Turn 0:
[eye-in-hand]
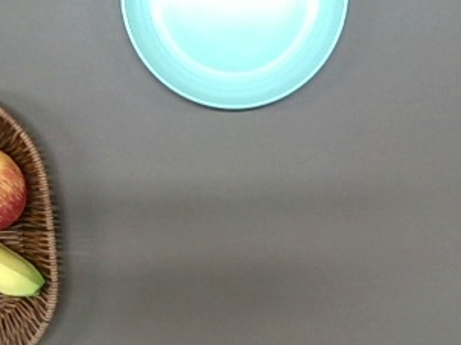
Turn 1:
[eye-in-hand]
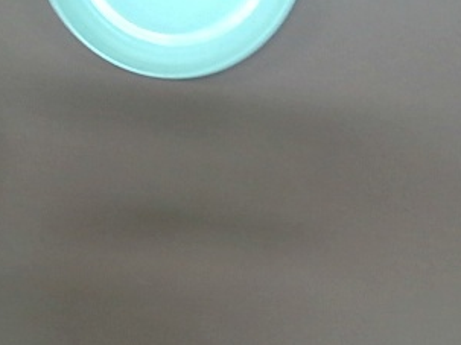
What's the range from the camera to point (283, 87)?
Around 479 mm.
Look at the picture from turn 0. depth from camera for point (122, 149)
Around 556 mm.
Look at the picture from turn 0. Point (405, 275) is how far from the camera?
Around 584 mm.
